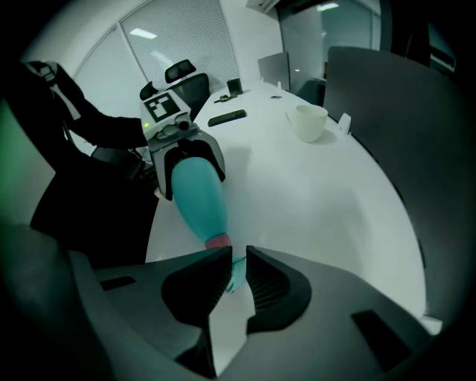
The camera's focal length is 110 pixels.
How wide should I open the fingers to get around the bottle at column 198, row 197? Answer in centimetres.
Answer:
7.6 centimetres
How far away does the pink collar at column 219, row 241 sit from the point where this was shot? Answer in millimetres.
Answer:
Roughly 150 millimetres from the viewpoint.
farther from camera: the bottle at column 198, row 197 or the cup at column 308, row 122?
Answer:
The cup is the more distant one.
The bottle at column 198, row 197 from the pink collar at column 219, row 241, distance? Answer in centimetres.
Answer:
The distance is about 6.9 centimetres.
